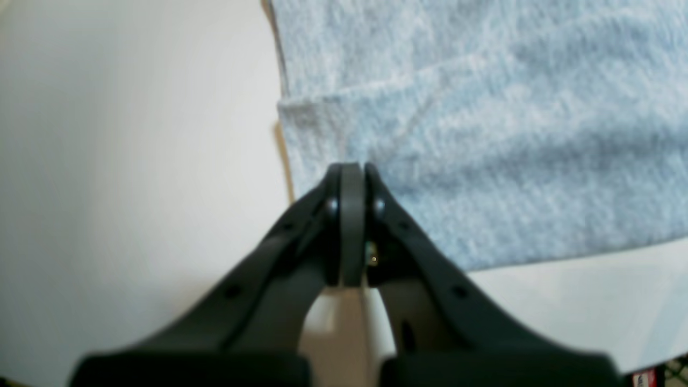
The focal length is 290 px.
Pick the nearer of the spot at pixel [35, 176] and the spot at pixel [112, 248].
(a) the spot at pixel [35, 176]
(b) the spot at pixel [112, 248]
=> (b) the spot at pixel [112, 248]
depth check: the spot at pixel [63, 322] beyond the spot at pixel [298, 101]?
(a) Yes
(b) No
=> (a) Yes
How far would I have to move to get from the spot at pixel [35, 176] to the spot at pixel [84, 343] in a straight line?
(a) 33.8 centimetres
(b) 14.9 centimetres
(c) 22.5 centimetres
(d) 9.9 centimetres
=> (b) 14.9 centimetres
